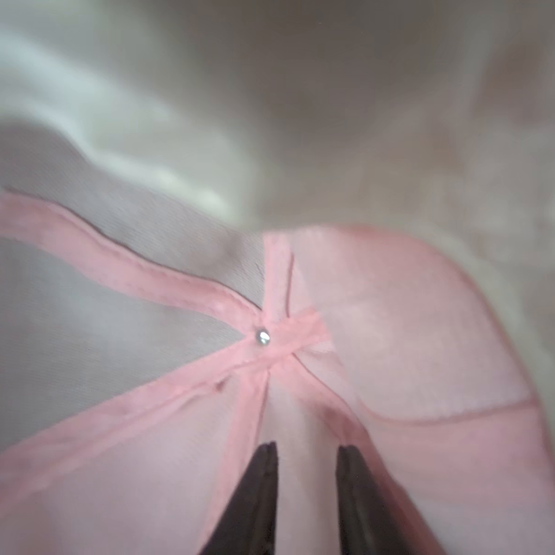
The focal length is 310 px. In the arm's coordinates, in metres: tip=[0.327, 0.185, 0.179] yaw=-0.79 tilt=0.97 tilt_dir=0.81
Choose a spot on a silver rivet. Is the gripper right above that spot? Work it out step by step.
Silver rivet: pixel (263, 335)
Going straight down, the gripper lands at: (310, 459)
Gap right in the picture ≈ -0.019 m
Gap up in the picture ≈ 0.042 m
Picture right, in the arm's axes = (cos(yaw), sin(yaw)) = (cos(-0.79), sin(-0.79)) = (0.704, -0.710)
Picture up, in the arm's axes = (-sin(yaw), cos(yaw)) = (0.710, 0.704)
Move = gap right * picture right + gap up * picture up = -0.019 * (0.704, -0.710) + 0.042 * (0.710, 0.704) = (0.016, 0.043) m
Goal = tip + move = (0.327, 0.185) + (0.016, 0.043) = (0.343, 0.228) m
Length of the move = sqrt(0.016^2 + 0.043^2) = 0.046 m
Lined up (within 0.02 m)? 0.046 >= 0.02, so no
